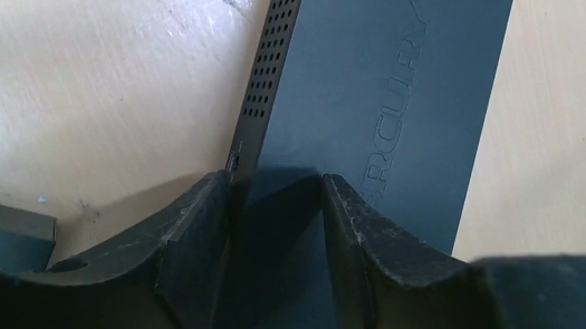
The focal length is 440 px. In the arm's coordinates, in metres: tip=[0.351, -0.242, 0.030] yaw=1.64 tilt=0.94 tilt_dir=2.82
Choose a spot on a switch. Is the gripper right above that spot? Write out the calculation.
Switch: at (377, 83)
Spot straight below the gripper: (273, 181)
Offset right in the picture ≈ 0.037 m
Offset up in the picture ≈ 0.033 m
Picture right, in the arm's axes = (cos(yaw), sin(yaw)) = (cos(1.64), sin(1.64)) = (-0.069, 0.998)
Picture up, in the arm's axes = (-sin(yaw), cos(yaw)) = (-0.998, -0.069)
Move = offset right × picture right + offset up × picture up = 0.037 × (-0.069, 0.998) + 0.033 × (-0.998, -0.069) = (-0.035, 0.035) m
New position = tip + move = (0.351, -0.242) + (-0.035, 0.035) = (0.316, -0.207) m
Distance to move = √((-0.035)² + 0.035²) = 0.049 m
Lined up (within 0.02 m)? 0.049 ≥ 0.02, so no
